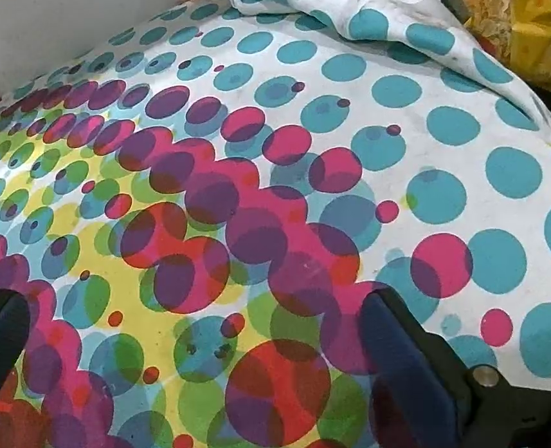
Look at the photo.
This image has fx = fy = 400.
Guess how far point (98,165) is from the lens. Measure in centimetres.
I'd estimate 20.1 centimetres.
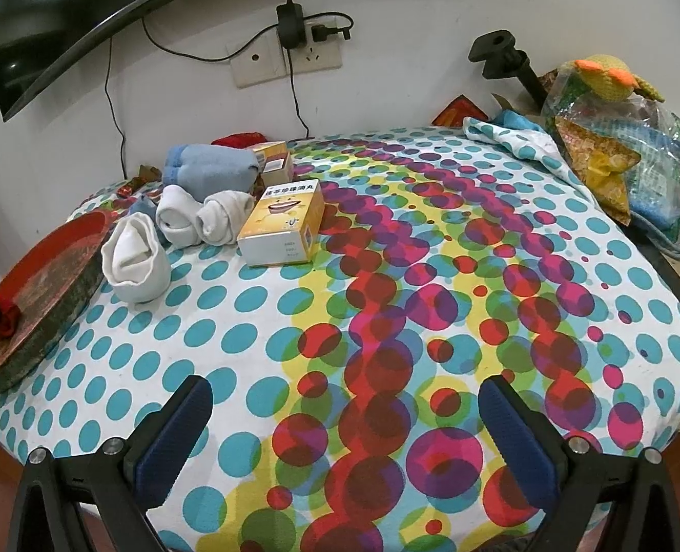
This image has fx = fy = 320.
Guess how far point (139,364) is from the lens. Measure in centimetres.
I'd estimate 18.4 centimetres.
